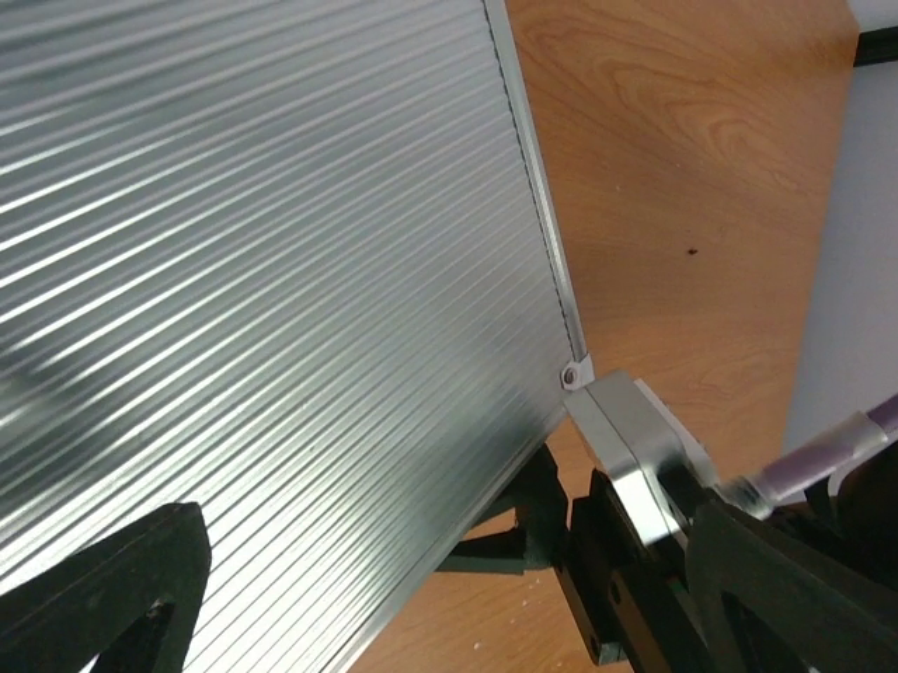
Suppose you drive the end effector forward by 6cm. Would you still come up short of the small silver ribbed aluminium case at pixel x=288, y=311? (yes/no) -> No.
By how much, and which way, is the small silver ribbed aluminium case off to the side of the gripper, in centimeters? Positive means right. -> -3.5
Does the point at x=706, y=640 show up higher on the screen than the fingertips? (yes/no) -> No.
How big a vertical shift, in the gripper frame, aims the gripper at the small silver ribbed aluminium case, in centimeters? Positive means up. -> 2.6
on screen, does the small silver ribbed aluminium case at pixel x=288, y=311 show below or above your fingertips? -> Above.
